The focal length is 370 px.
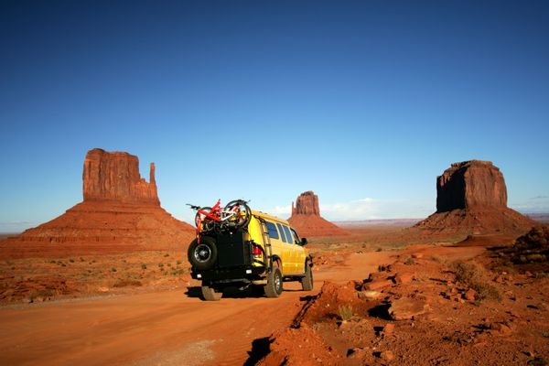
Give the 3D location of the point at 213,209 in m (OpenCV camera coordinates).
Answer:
(-1.76, 0.78, 10.61)

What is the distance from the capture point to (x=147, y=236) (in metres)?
77.8

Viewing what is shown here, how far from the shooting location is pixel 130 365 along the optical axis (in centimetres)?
540

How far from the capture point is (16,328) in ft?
26.0

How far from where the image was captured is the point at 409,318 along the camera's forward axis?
6.30 metres

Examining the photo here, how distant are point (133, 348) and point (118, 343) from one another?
0.50 meters

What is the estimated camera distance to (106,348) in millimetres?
6344

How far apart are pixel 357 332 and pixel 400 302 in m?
1.46

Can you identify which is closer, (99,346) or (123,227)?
(99,346)

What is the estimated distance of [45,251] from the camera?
63.3 m

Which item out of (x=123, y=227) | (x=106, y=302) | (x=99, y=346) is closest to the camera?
(x=99, y=346)

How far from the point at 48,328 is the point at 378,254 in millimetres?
26404

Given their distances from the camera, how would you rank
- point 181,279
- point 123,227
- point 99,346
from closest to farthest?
1. point 99,346
2. point 181,279
3. point 123,227

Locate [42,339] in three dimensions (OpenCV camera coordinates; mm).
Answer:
(-4451, 2993, 7051)

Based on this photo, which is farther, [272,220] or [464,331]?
[272,220]

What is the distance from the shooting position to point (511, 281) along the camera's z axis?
1050 cm

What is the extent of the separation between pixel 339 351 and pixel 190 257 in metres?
6.35

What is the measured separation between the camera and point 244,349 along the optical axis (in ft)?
19.4

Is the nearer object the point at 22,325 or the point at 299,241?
the point at 22,325

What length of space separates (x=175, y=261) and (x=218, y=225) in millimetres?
41712

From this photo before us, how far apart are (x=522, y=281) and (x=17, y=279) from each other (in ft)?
96.9

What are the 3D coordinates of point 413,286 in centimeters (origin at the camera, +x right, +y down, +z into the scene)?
(335, 251, 887)

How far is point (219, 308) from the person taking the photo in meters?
9.69
